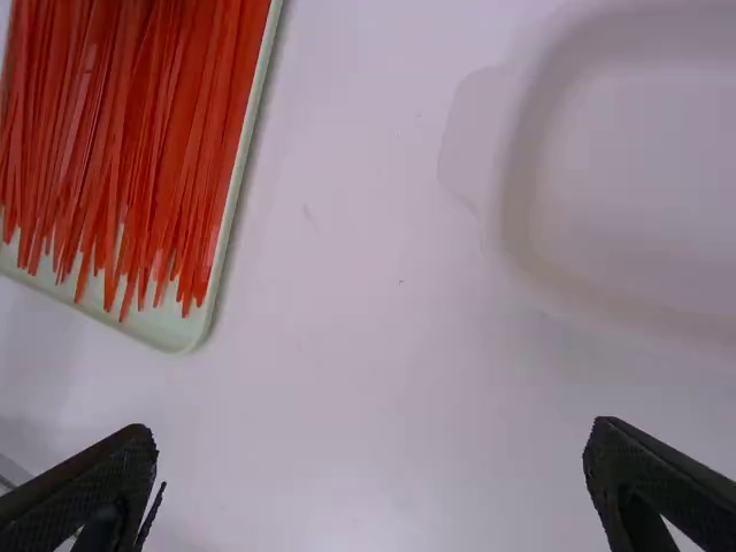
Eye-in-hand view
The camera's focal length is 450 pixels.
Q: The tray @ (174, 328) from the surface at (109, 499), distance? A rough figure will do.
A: That's roughly 26 centimeters.
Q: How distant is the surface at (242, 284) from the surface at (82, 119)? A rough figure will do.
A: Straight line: 19 centimeters.
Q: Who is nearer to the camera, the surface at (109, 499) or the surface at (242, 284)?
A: It looks like the surface at (109, 499) is nearer.
